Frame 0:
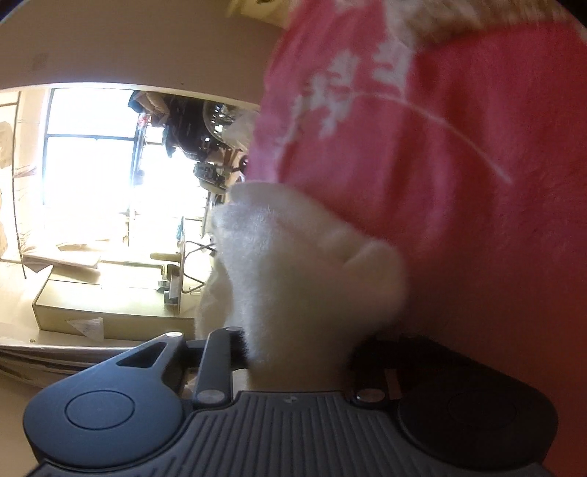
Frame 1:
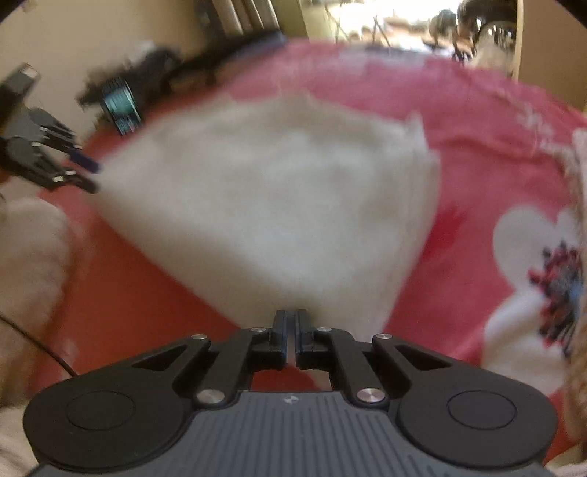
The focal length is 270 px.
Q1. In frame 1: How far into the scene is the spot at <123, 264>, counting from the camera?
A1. Roughly 11.1 inches from the viewpoint.

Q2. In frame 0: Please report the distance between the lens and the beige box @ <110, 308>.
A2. It's roughly 67.7 inches from the lens.

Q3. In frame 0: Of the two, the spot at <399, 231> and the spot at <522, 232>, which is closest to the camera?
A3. The spot at <522, 232> is the nearer one.

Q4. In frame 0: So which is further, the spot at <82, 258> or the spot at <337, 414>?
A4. The spot at <82, 258> sits farther back.

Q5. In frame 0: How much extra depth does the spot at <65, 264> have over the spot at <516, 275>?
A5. Roughly 70.7 inches farther from the camera.

